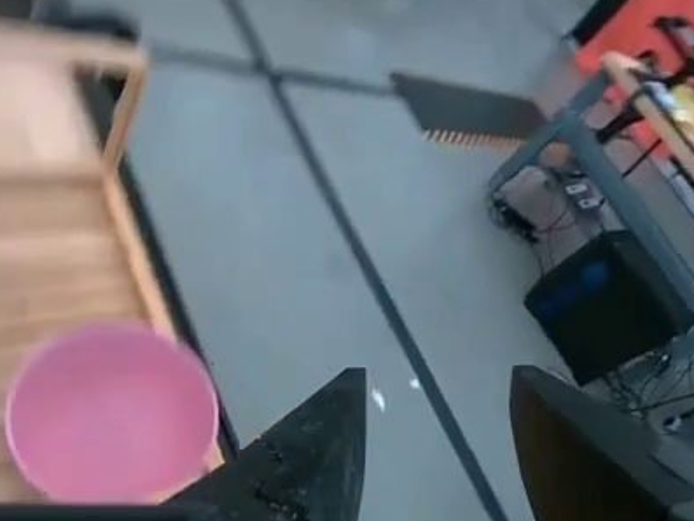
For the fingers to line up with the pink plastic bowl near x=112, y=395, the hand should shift 23.7 cm left.
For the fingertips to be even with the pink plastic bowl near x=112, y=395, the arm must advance 31.7 cm.
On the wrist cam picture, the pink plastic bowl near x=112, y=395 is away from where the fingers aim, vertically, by 19.1 cm down.
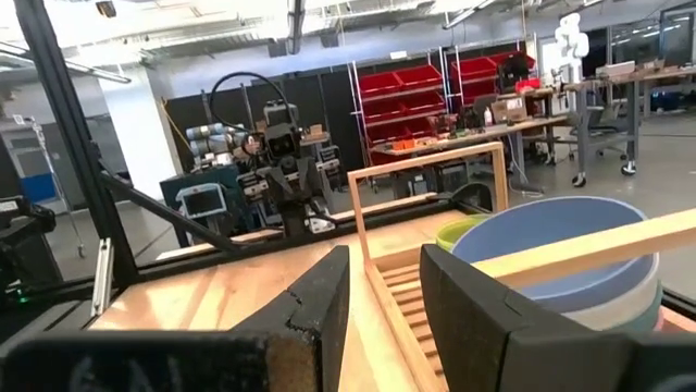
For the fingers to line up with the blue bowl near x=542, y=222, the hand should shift 17.2 cm right.
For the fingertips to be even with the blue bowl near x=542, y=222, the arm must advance 20.8 cm.
